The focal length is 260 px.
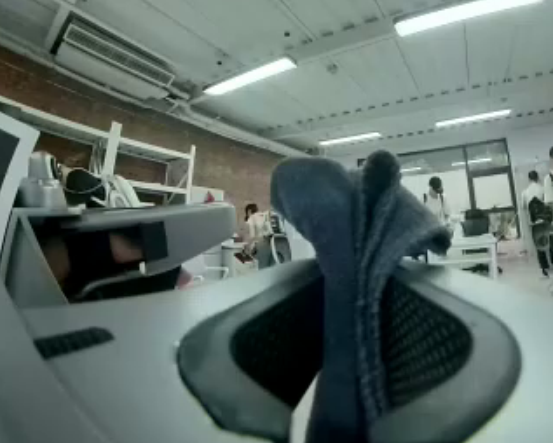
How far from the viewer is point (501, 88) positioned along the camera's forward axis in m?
2.455

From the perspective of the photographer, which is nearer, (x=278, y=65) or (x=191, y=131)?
(x=278, y=65)

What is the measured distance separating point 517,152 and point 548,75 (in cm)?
204.0

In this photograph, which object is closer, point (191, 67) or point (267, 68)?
point (267, 68)

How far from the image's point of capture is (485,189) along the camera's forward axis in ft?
13.701

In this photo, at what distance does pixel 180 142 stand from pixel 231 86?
1.631 metres

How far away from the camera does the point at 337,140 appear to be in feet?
14.889

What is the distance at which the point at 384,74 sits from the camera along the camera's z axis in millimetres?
2694

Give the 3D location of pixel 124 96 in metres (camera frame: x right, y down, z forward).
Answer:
(-2.032, -1.418, 3.088)

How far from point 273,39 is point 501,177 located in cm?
494.3

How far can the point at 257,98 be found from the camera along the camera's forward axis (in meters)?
3.768

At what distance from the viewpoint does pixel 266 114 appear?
4363 millimetres

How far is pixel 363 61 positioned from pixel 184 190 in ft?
8.671

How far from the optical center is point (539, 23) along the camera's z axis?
1198 mm

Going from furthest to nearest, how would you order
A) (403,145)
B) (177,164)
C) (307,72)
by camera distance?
1. (403,145)
2. (177,164)
3. (307,72)

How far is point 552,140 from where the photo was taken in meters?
3.156

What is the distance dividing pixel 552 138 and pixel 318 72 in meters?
4.852

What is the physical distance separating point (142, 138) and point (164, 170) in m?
0.526

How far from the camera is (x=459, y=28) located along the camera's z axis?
5.320ft

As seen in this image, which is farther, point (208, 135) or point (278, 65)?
point (208, 135)

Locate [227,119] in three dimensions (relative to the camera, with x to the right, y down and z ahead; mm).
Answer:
(-964, -1806, 4712)

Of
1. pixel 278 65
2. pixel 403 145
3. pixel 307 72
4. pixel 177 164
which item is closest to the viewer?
pixel 278 65

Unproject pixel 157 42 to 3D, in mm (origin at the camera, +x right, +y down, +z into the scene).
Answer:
(-1439, -1814, 2481)
